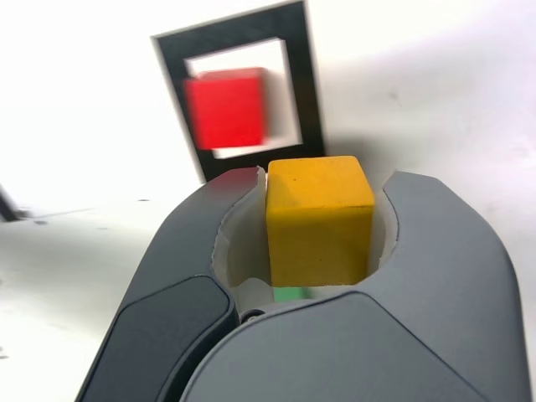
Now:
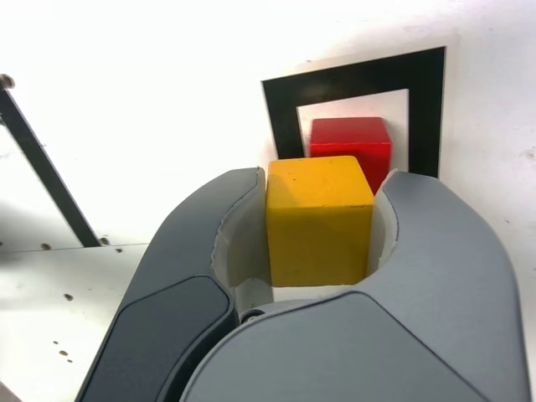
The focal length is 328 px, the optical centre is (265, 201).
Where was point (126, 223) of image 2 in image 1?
[47, 191]
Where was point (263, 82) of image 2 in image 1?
[156, 38]
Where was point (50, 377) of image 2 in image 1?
out of view
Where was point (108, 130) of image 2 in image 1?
[17, 94]
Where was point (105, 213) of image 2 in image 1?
[24, 182]
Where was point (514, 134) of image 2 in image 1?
[377, 76]
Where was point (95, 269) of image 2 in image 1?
[21, 246]
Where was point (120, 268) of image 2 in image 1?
[46, 242]
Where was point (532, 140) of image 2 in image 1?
[392, 81]
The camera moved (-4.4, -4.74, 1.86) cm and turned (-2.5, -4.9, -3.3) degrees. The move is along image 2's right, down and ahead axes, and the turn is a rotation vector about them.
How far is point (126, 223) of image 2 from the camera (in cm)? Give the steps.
Same point in image 1: (47, 191)
Lens distortion: small
Without the rotation = (47, 191) rotated by (2.5, 4.9, 3.3) degrees = (86, 166)
Shift in y = 166 − 223 = -57 px
Pixels from centre = 166 − 201 = -35 px
Depth = (focal length × move down − pixels from centre × move ahead) / shift = (328 × (-4.74) − (-35) × 1.86) / (-57) = (-1554.72 − (-65.1)) / (-57) = -1489.62 / (-57) = 26.1 cm
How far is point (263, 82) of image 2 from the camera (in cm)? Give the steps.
Same point in image 1: (156, 38)
Lens distortion: small
Without the rotation = (156, 38) rotated by (2.5, 4.9, 3.3) degrees = (194, 19)
Shift in x = 194 − 263 = -69 px
Pixels from centre = 194 − 265 = -71 px
Depth = (focal length × move right − pixels from centre × move ahead) / shift = (328 × (-4.4) − (-71) × 1.86) / (-69) = (-1443.2 − (-132.06)) / (-69) = -1311.14 / (-69) = 19.0 cm
